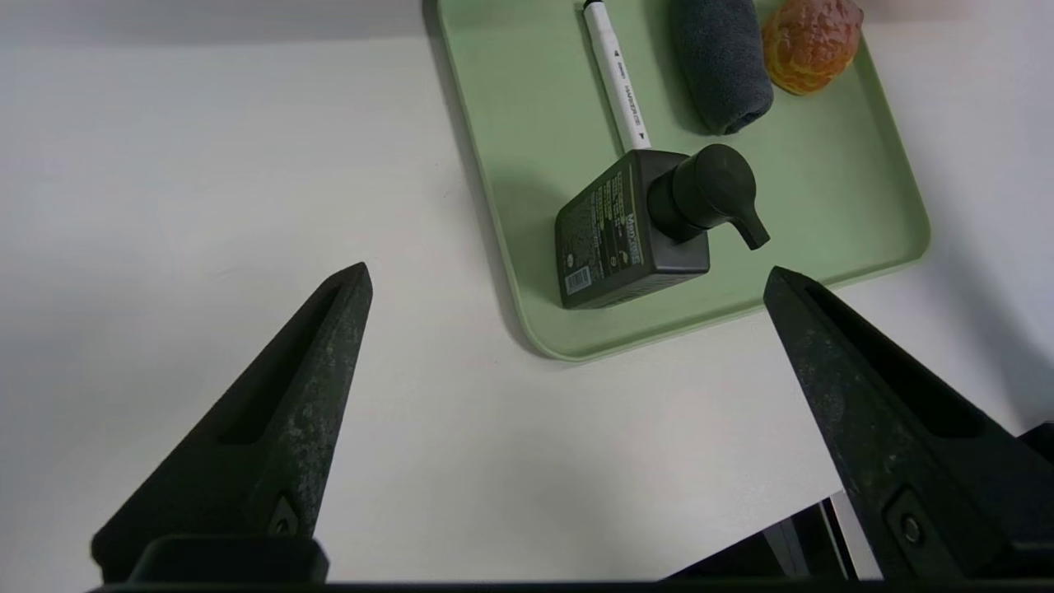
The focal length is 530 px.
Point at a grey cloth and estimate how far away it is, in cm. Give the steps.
Position in the image: (715, 25)
Opposite edges: (683, 70), (762, 54)
Span in the image = sqrt((762 - 683)^2 + (70 - 54)^2) = 81 px
Actual span: about 5.3 cm
Depth = focal length * actual span / span in the image = 530 * 5.3 / 81 = 34.7 cm
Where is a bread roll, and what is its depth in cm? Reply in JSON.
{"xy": [810, 34], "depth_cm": 39.4}
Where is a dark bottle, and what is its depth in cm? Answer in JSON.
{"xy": [635, 223], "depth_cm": 24.7}
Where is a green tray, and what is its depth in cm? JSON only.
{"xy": [840, 200], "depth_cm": 43.2}
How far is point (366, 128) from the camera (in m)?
0.314
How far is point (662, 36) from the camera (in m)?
0.403
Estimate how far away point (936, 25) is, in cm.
53.3
